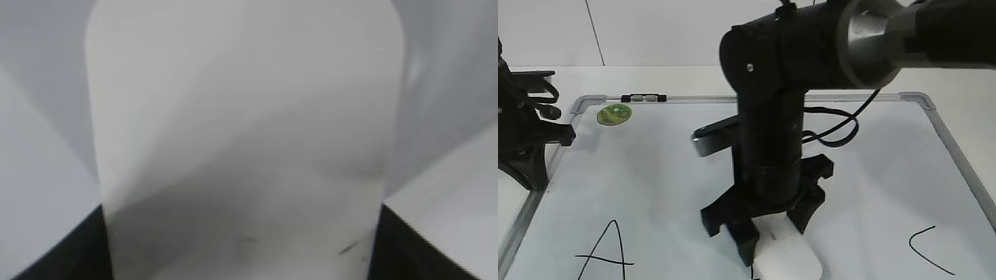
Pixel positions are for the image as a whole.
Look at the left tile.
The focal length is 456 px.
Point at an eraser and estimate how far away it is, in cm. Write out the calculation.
Position in the image: (242, 113)
Opposite edges: (98, 170), (383, 170)
Span in pixels = 383 - 98 = 285 px
True span ≈ 5.9 cm
Distance = focal length × true span / span in pixels = 456 × 5.9 / 285 = 9.4 cm
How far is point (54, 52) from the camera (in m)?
0.114
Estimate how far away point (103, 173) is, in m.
0.095
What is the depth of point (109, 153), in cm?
9.3
